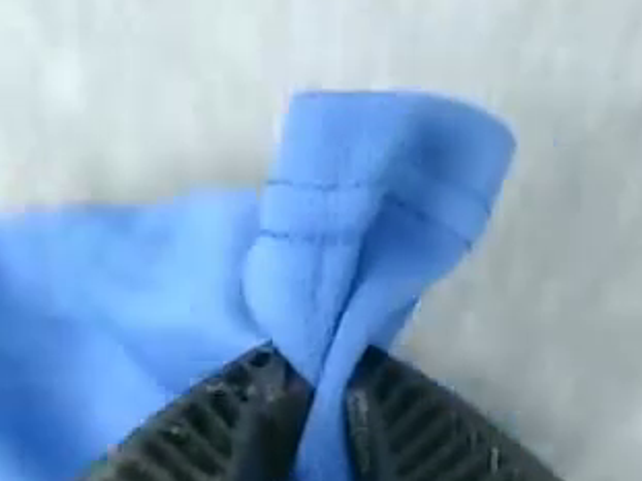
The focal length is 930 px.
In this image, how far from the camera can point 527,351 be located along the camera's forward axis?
0.252 m

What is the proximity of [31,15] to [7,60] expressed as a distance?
0.015 metres

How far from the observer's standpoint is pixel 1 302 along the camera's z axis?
0.207 meters

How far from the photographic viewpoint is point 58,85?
0.274 meters

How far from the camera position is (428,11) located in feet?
0.859

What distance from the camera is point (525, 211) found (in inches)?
9.95

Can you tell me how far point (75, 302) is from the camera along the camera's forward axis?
0.202 metres

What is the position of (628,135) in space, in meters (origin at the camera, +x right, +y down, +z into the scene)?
(0.084, -0.029, 0.251)

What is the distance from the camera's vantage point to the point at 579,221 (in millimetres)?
251

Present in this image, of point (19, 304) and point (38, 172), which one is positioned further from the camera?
point (38, 172)

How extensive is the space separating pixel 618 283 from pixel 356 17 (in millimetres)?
104

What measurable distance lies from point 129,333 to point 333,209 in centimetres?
7.3

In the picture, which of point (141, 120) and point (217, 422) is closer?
point (217, 422)

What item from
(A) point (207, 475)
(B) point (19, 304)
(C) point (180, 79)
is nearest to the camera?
(A) point (207, 475)

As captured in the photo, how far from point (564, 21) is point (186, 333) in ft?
0.462

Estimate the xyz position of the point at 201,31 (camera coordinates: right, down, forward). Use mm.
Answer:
(-34, -60, 270)

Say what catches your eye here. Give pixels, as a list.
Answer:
- blue shirt (384, 174)

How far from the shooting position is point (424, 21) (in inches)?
10.30
